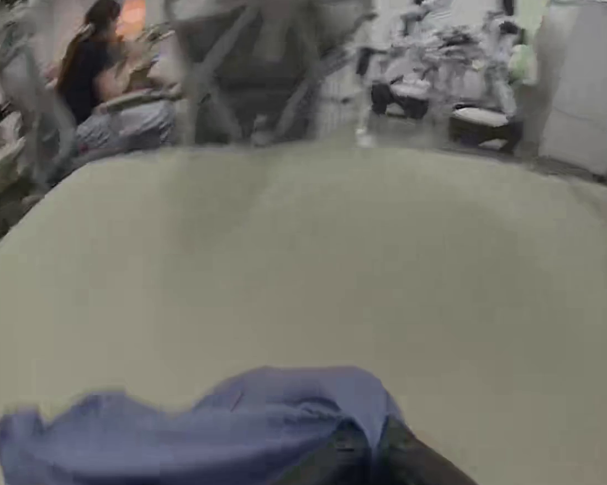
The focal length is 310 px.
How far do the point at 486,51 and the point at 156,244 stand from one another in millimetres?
2865

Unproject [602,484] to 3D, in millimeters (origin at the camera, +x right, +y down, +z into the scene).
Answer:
(278, 229, 137)

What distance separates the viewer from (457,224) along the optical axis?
525mm

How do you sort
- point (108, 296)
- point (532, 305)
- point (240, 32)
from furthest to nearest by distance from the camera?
point (240, 32), point (108, 296), point (532, 305)

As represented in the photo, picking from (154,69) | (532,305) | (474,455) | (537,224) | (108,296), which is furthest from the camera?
(154,69)

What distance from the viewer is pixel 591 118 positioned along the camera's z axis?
202.1 centimetres

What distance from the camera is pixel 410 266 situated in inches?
16.89

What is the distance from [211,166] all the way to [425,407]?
2.373 ft

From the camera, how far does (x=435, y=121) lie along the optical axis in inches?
128.36

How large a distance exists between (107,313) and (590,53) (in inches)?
141.10

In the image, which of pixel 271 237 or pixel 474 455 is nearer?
pixel 474 455

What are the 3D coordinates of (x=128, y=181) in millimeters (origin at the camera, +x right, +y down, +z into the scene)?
(-464, -171, 760)

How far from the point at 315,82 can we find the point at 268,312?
2.407 ft

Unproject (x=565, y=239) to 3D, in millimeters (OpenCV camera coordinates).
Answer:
(527, -27, 490)

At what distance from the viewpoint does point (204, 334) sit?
34.4 cm

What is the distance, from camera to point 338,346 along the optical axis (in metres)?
0.323

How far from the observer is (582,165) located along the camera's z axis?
90.26 inches

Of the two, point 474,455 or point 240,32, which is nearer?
point 474,455

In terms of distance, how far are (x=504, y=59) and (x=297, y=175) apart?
2564 mm

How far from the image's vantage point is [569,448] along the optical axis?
18.1 centimetres

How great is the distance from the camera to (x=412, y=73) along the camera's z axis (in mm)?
3315

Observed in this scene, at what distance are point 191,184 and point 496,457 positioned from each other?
729 mm

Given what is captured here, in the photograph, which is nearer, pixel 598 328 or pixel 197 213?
pixel 598 328
